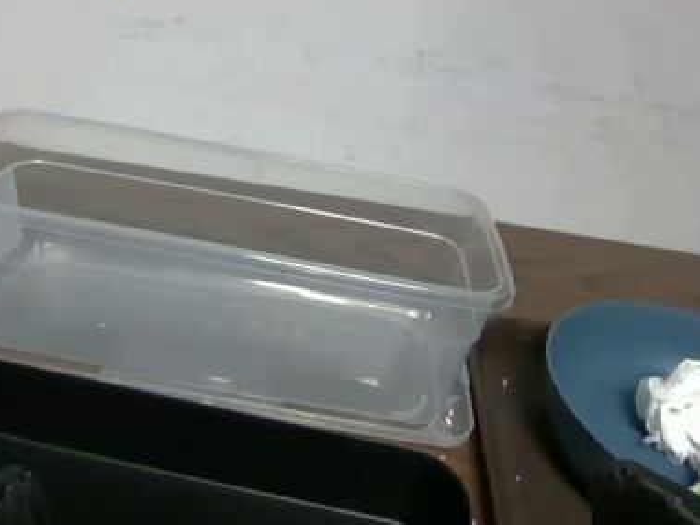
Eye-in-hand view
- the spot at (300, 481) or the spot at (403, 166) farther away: the spot at (403, 166)
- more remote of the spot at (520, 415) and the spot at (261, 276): the spot at (520, 415)
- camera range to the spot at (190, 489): 278mm
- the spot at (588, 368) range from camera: 392mm
